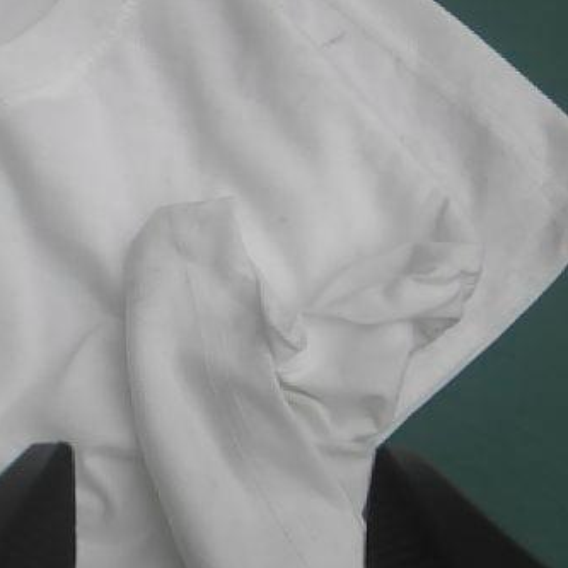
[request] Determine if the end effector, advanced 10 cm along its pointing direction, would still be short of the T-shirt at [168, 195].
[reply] yes
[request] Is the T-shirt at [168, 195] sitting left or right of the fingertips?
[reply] left
